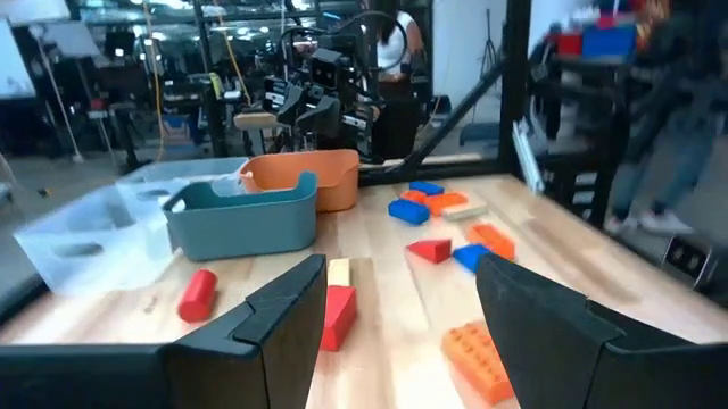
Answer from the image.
jaw tip to the red block at <339, 316> distance: 10 inches.
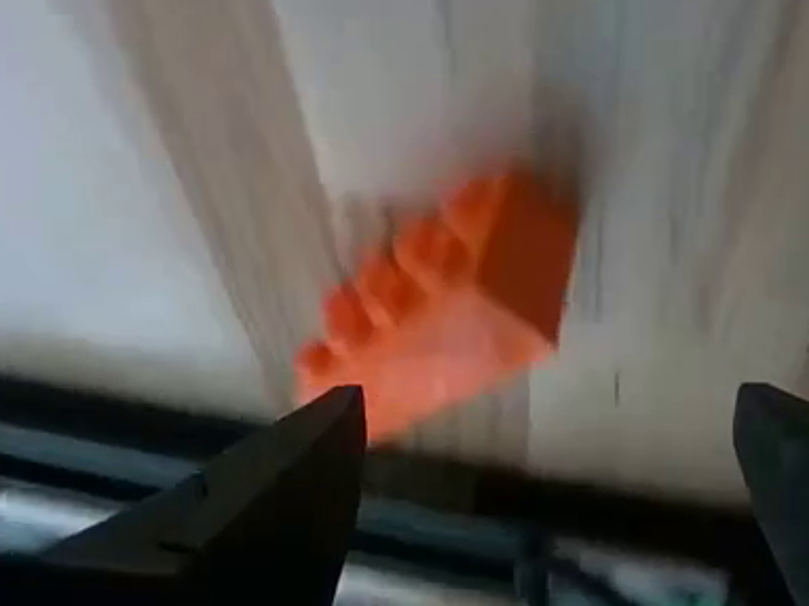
jaw tip to the orange block at <448, 305> distance: 1 inch.
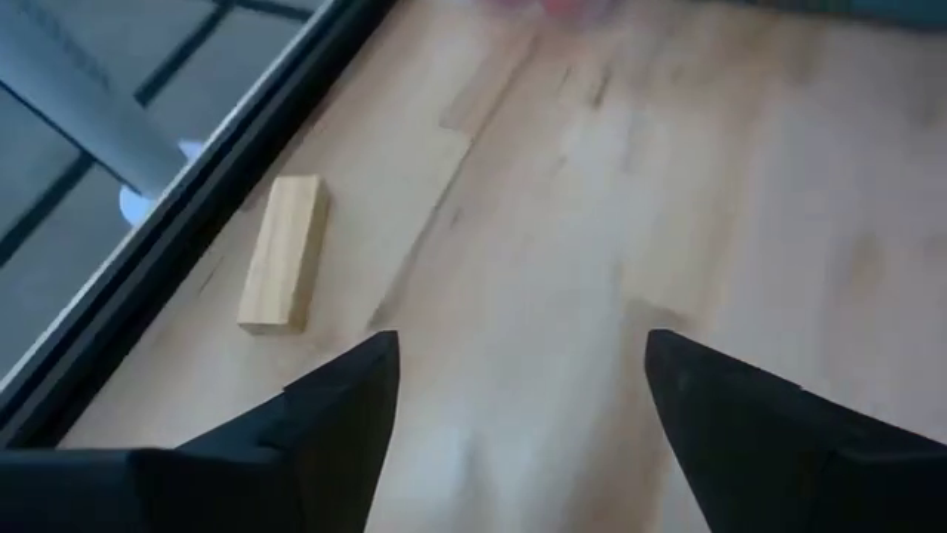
jaw tip to the tan block distance: 6 inches.
